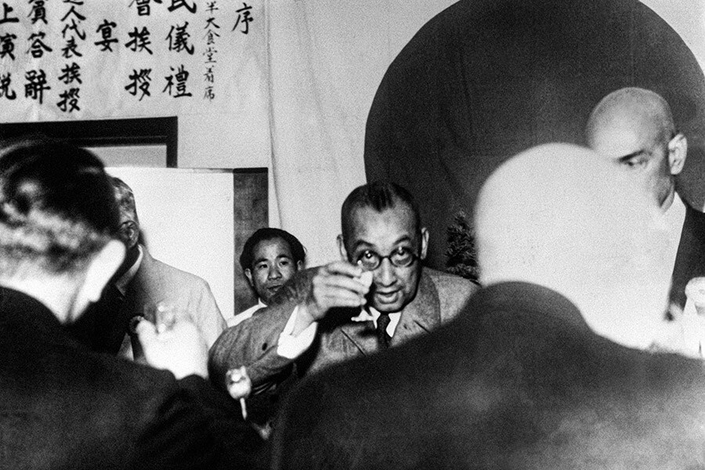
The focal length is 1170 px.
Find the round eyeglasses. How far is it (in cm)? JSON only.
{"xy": [393, 258], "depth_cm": 217.1}
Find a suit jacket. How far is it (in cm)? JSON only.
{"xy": [331, 329], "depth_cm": 220.0}
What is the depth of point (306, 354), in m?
2.182
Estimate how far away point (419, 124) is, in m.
2.332
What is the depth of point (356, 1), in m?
2.358
